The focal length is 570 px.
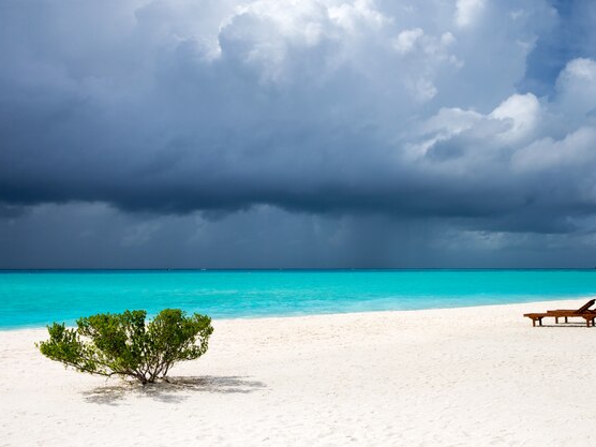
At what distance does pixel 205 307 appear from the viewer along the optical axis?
48.3 meters

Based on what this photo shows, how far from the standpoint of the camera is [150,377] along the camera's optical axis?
40.6 feet

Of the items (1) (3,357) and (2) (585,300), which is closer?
(1) (3,357)

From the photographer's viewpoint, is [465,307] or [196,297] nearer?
[465,307]

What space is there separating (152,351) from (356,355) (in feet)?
22.6

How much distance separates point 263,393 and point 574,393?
596 cm

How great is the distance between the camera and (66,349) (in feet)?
36.6

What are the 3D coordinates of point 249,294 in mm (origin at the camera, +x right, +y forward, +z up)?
(-5805, 68363, -8457)

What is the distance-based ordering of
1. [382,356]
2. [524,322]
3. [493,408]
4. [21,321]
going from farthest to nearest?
[21,321] > [524,322] > [382,356] > [493,408]

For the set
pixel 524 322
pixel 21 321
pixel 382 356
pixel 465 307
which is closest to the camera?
pixel 382 356

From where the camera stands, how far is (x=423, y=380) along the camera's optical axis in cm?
1244

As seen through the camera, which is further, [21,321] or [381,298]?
[381,298]

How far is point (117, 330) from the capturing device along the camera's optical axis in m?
11.3

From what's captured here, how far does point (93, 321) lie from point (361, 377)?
5.91m

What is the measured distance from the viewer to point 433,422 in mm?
8845

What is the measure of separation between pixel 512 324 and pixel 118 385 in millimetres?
19309

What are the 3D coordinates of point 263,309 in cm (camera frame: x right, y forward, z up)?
(-269, 4434, -665)

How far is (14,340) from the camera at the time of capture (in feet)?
76.2

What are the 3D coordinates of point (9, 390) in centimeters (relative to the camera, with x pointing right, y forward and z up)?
(-633, 1270, -367)

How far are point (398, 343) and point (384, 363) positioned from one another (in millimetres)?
4772

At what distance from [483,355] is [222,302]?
39576mm

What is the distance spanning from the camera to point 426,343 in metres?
19.1

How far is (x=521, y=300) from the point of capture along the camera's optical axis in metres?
54.2
